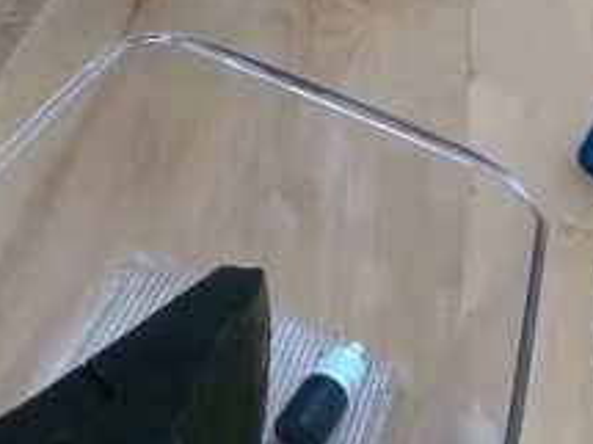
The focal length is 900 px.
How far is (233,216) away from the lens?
0.379 m

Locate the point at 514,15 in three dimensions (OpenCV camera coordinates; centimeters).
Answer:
(13.9, -13.1, 54.8)

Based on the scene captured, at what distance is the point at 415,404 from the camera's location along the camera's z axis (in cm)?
33.8

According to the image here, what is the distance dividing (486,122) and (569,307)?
120 millimetres

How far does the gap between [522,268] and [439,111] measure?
0.105m

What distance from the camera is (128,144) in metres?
0.393

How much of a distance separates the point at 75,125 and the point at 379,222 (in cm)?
13.9

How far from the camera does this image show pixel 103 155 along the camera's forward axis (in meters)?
0.384

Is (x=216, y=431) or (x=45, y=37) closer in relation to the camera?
(x=216, y=431)

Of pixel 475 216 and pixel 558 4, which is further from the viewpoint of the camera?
pixel 558 4

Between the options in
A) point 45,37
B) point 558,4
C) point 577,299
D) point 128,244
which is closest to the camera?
point 128,244

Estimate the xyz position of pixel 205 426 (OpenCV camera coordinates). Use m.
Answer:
(-0.007, 0.016, 0.075)

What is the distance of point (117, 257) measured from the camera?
13.78 inches

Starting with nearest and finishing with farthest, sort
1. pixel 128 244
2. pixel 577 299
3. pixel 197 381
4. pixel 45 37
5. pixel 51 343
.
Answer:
pixel 197 381 → pixel 51 343 → pixel 128 244 → pixel 577 299 → pixel 45 37

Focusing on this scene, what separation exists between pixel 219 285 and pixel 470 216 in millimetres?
332

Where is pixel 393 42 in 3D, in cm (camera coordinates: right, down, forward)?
(5.5, -10.2, 49.5)

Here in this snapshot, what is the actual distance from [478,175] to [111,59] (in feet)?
0.613

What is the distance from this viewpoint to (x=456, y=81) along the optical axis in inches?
19.11

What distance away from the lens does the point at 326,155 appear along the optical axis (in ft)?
1.370

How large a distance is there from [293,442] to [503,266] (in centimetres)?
14.1

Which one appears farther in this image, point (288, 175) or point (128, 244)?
point (288, 175)

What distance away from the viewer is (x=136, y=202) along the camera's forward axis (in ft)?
1.216

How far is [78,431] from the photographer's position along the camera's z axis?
2.56 inches
